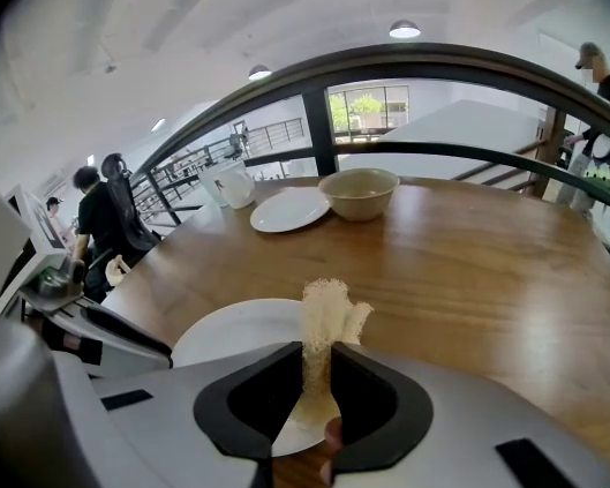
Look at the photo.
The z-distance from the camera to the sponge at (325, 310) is 0.108 m.
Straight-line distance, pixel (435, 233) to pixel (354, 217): 0.110 m.
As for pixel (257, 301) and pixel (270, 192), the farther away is pixel (270, 192).
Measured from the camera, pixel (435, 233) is 0.190 m away.
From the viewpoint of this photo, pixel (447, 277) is 0.140 m away.
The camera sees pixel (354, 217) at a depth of 0.237 m.
